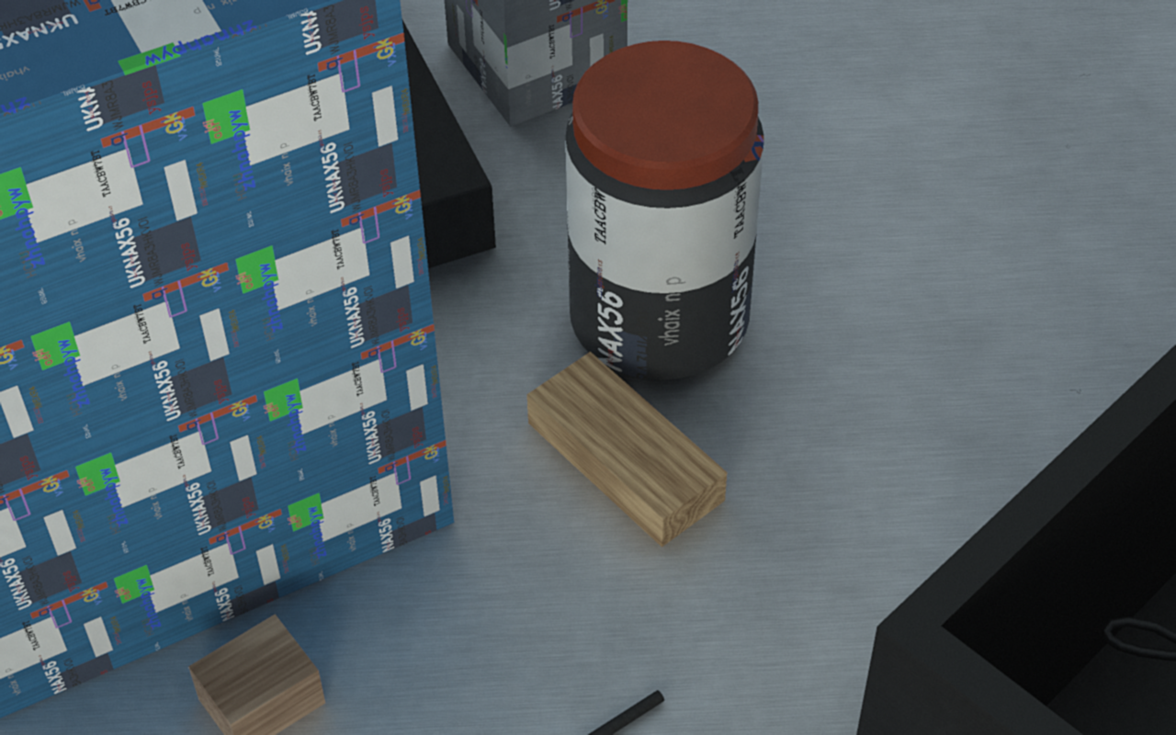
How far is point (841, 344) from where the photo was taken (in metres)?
0.88

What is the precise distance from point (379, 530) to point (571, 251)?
0.464ft

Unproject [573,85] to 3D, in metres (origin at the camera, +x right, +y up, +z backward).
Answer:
(-0.007, 0.135, -0.973)

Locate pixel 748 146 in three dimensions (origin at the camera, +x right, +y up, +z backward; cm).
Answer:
(6.2, 8.6, -78.8)

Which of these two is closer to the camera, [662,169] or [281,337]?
[281,337]

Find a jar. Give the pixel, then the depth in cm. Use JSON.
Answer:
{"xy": [662, 208], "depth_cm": 78.3}

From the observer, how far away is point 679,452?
2.702ft

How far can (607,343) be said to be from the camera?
2.814 feet

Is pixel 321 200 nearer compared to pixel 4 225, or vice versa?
pixel 4 225

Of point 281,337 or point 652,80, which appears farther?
point 652,80

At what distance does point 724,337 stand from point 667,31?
0.22 metres

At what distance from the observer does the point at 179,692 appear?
0.78m

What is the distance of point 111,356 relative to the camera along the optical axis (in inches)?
26.03

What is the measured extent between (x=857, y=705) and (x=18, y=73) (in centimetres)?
38.9

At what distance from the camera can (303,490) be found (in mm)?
761

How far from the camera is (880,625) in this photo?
0.59m

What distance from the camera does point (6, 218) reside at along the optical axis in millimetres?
598

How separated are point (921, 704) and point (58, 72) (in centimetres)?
31.2
